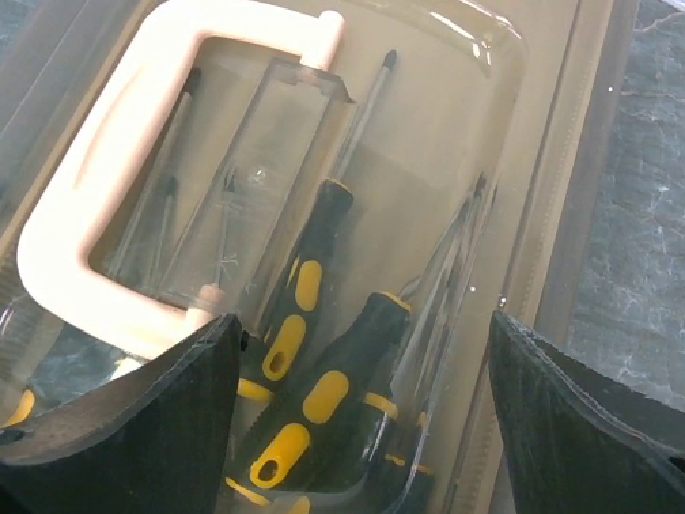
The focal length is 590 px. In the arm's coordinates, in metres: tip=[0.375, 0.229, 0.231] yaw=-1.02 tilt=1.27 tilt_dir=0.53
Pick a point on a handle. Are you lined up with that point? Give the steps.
Handle: at (101, 191)
Where the gripper would land if lowered vertically: (360, 345)
Gap right in the picture ~ -0.074 m
Gap up in the picture ~ 0.040 m
Picture right, in the arm's axes = (cos(yaw), sin(yaw)) = (cos(-1.02), sin(-1.02)) = (0.523, -0.852)
Picture up, in the arm's axes = (-sin(yaw), cos(yaw)) = (0.852, 0.523)
Move = gap right * picture right + gap up * picture up = -0.074 * (0.523, -0.852) + 0.040 * (0.852, 0.523) = (-0.005, 0.084) m
New position = tip + move = (0.375, 0.229) + (-0.005, 0.084) = (0.370, 0.313) m
Length of the move = sqrt((-0.005)**2 + 0.084**2) = 0.084 m
Lined up (within 0.02 m)? 0.084 >= 0.02, so no
